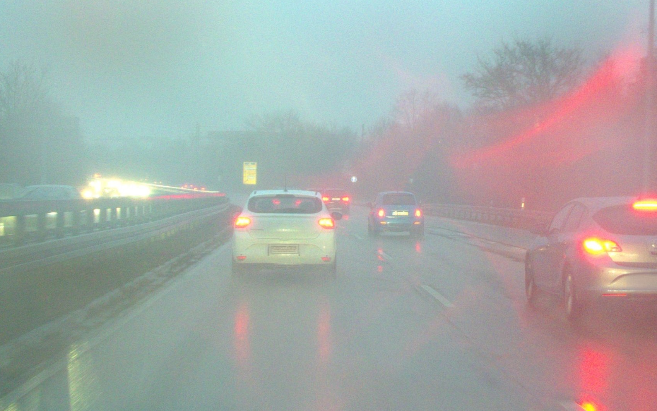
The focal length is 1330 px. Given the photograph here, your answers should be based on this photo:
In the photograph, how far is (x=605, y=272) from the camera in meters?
14.3

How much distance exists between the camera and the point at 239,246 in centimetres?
2058

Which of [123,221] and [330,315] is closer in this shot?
[330,315]

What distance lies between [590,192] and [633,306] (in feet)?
4.25

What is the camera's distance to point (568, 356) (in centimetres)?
1421

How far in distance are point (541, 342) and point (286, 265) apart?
690 centimetres

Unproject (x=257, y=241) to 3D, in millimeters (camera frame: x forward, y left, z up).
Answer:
(20500, 1101, -561)

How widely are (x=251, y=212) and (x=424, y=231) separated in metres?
21.6

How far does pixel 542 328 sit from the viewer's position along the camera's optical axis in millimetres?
14387

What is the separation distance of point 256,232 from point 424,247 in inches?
854

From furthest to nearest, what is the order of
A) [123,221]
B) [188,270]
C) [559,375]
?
[123,221] > [188,270] > [559,375]

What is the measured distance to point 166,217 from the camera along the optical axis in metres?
31.5

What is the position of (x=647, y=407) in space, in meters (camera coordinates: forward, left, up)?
(14.11, -3.40, -2.13)

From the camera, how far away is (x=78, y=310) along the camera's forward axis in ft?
50.8

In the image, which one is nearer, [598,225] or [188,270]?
[598,225]

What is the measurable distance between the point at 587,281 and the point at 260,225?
741 cm

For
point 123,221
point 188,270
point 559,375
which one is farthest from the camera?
point 123,221

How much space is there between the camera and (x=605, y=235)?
14263 mm

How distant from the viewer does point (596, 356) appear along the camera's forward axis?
46.5 feet

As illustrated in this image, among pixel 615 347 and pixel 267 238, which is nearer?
pixel 615 347

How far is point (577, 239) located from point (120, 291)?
727cm

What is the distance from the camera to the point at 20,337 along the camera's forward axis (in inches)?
499

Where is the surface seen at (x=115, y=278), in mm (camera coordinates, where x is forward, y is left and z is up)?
(20756, 3326, -1132)
